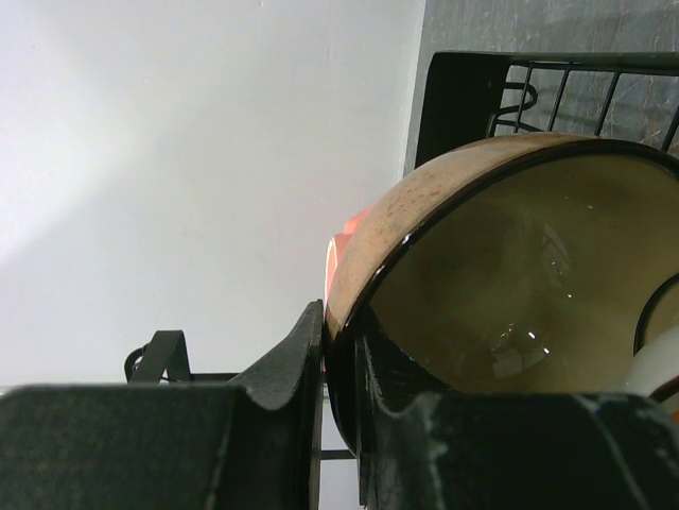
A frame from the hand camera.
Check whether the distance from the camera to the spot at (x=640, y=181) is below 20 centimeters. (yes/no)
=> Yes
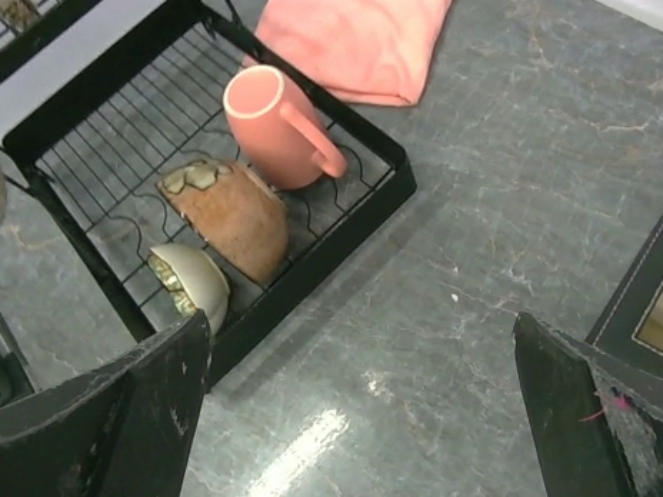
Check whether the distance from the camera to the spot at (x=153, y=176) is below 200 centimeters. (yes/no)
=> Yes
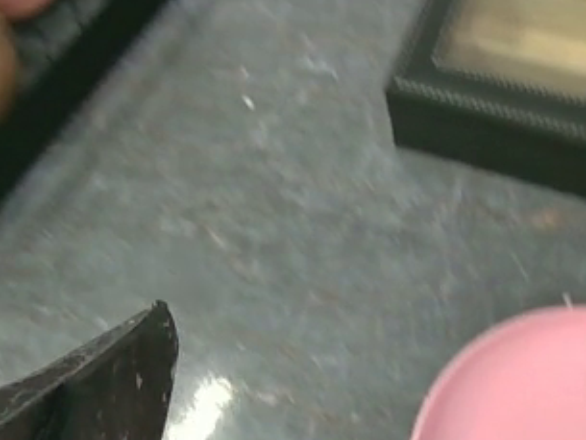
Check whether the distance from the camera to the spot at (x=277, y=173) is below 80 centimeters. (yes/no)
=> Yes
